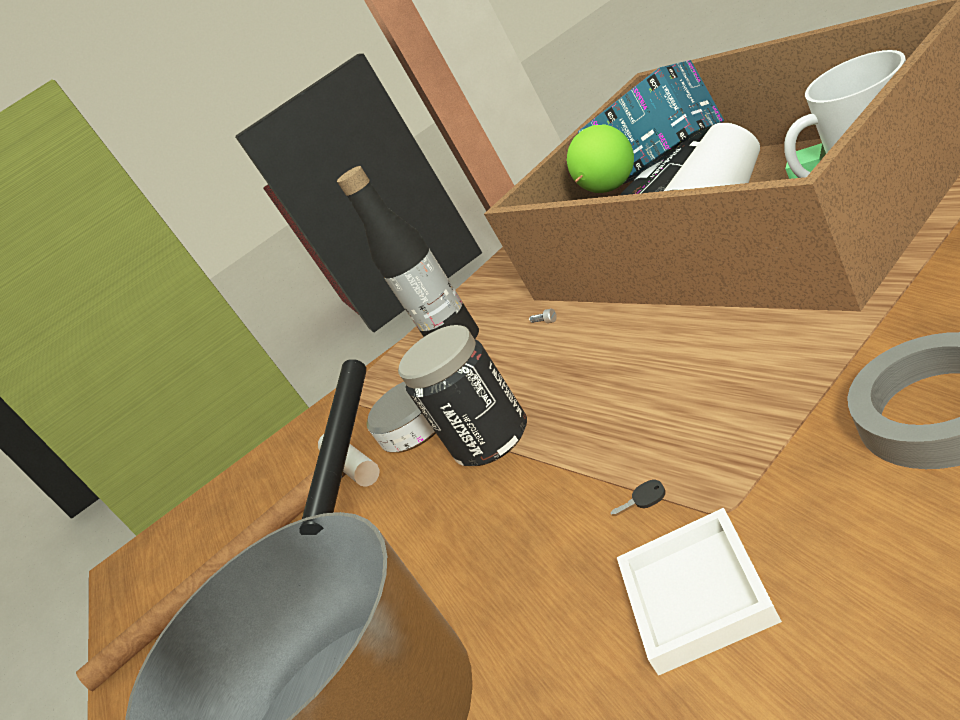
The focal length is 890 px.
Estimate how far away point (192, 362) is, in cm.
240.3
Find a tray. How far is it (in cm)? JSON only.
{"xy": [695, 592], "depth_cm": 56.5}
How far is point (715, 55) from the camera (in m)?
1.00
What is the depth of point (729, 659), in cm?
51.7
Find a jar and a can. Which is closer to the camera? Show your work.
Jar: at (463, 396), depth ~ 76.3 cm
Can: at (398, 422), depth ~ 87.8 cm
Depths: 76.3 < 87.8
Answer: jar
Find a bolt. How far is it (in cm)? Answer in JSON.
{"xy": [545, 316], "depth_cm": 95.0}
